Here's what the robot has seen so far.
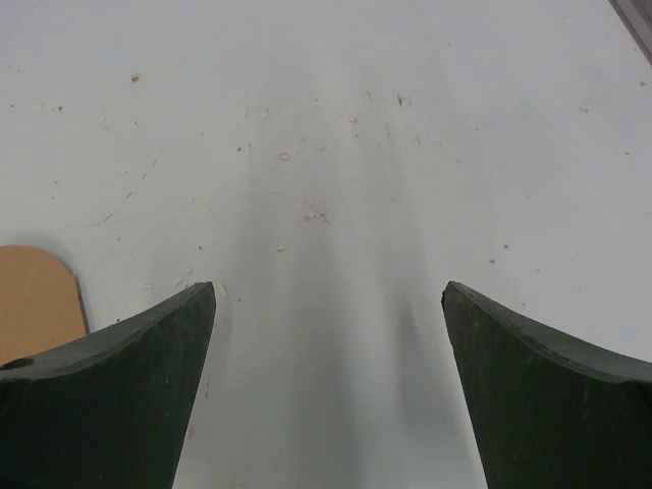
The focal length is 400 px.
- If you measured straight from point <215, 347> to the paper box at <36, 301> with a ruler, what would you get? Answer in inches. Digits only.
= 4.4
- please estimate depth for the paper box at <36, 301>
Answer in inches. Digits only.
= 8.8
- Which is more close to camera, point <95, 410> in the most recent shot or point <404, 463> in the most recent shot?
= point <95, 410> in the most recent shot
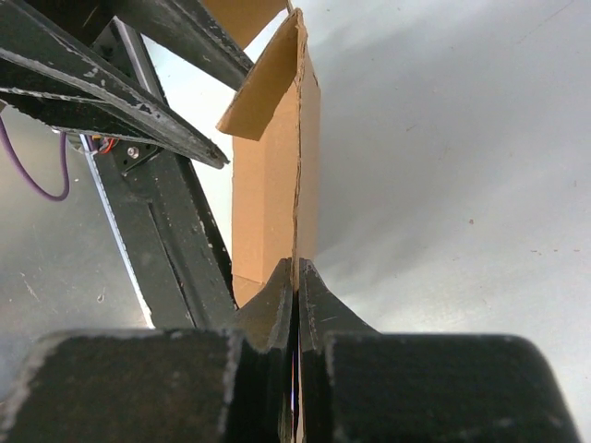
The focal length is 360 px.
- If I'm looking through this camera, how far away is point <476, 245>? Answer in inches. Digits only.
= 13.0
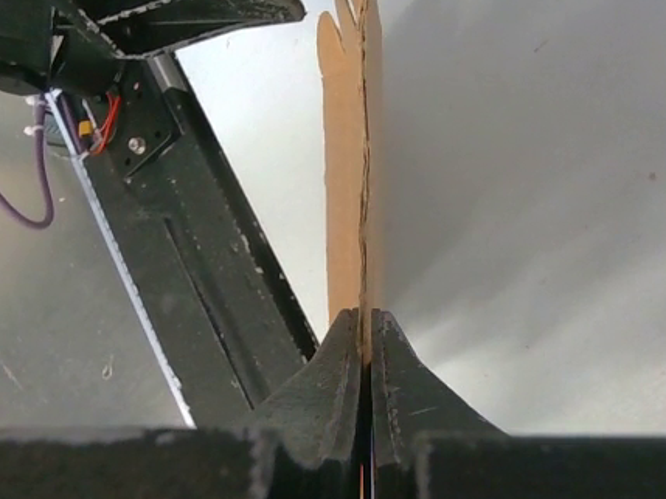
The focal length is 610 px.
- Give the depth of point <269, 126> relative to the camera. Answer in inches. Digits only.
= 18.5
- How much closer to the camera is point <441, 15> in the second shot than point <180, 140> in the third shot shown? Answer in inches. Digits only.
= 6.7
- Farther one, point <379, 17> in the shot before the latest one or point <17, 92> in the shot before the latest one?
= point <379, 17> in the shot before the latest one
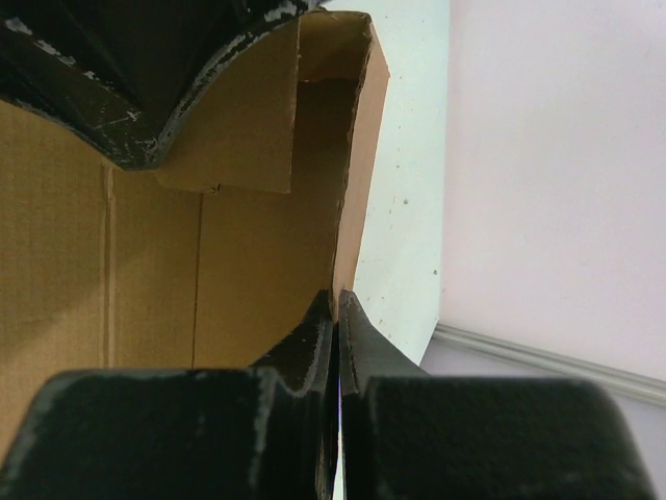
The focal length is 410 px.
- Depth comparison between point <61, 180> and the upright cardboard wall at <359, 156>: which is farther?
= point <61, 180>
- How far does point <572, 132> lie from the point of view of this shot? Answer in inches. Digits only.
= 21.5
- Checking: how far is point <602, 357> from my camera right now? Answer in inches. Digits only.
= 28.5
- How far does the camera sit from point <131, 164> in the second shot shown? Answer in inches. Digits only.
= 17.9
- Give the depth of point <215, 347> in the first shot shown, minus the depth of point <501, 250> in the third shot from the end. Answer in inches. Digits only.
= -4.7
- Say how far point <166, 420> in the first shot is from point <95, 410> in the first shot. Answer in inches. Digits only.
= 1.4
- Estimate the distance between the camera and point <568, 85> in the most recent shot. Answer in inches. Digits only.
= 20.4
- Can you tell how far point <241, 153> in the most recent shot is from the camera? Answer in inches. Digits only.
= 4.7
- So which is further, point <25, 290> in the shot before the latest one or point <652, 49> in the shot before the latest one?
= point <25, 290> in the shot before the latest one
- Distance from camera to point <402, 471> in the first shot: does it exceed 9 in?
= No.
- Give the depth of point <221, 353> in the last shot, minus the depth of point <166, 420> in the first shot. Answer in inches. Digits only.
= 4.5
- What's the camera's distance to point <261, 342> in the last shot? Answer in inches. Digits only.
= 7.8
